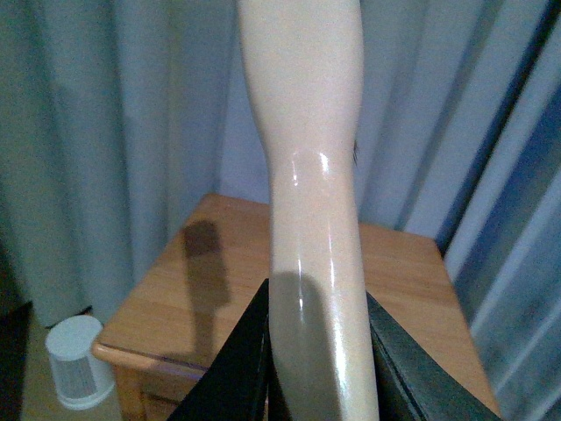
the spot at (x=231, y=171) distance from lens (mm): 730
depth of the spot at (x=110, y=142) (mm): 644
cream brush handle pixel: (x=307, y=132)
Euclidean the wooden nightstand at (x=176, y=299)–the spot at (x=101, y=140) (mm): 345
